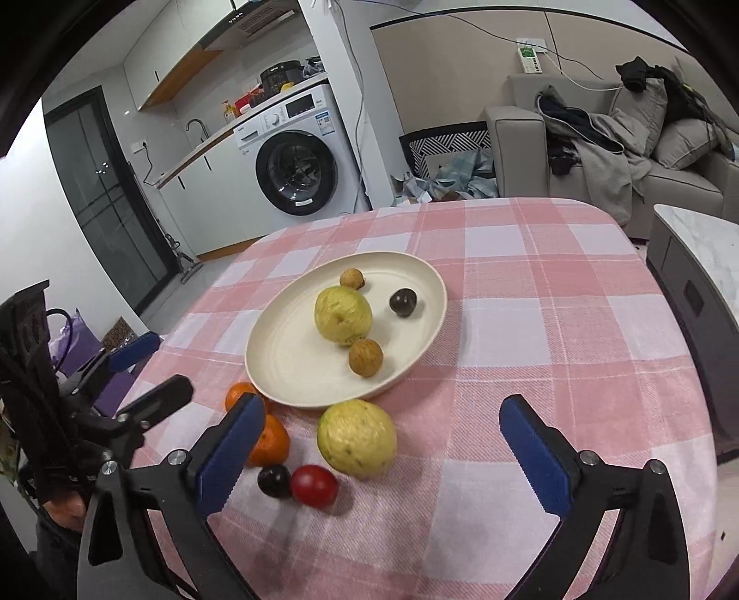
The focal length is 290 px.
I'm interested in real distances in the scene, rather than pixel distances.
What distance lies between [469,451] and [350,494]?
0.262 ft

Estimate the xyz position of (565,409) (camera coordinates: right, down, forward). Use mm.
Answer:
(121, 60, 153)

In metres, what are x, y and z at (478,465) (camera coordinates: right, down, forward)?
(0.058, 0.088, 0.148)

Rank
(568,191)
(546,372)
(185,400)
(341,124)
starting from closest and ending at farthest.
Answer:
(185,400) < (546,372) < (568,191) < (341,124)

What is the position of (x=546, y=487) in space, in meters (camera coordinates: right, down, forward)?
(0.050, 0.051, 0.064)

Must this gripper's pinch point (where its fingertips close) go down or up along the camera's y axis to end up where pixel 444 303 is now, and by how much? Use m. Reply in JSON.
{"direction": "up", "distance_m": 0.049}

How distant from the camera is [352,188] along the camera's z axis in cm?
126.2

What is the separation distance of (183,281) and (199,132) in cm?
131.4

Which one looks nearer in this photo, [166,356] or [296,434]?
[296,434]

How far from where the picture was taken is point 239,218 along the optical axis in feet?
5.39

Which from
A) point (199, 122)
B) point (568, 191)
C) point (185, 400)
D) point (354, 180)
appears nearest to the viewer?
point (185, 400)

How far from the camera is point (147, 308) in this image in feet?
5.57

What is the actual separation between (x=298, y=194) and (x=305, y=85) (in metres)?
0.59

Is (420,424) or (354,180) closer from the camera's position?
(420,424)

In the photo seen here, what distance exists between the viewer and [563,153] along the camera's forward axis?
2.338 feet

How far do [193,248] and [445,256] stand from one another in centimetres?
246.7

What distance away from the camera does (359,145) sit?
1124 millimetres

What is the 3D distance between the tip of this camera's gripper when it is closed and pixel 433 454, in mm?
66

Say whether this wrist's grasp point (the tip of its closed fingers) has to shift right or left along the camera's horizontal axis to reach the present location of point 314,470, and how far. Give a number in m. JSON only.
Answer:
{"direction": "left", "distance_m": 0.042}

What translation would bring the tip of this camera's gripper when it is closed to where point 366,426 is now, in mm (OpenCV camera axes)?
(-10, 21, 15)

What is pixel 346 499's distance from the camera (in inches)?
6.04

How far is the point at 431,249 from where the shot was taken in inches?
13.27

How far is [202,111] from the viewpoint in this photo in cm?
147.9

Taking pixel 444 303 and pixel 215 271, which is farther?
pixel 215 271

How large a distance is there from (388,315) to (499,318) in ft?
0.33

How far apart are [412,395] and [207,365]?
0.842ft

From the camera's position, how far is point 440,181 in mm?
1378
